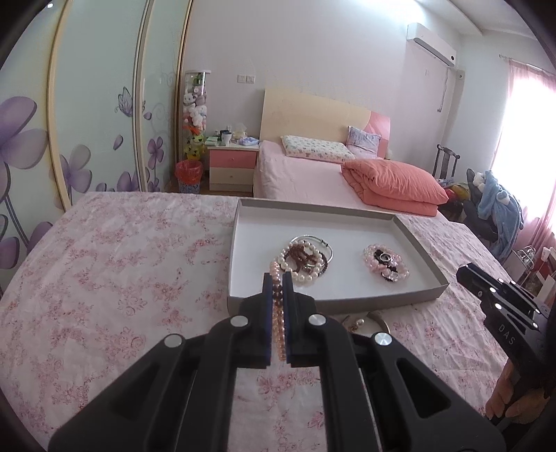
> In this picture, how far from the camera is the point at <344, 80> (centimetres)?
181.0
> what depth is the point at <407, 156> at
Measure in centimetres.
238.5
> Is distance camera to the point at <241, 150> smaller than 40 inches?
No
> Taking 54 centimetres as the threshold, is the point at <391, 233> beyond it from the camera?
No
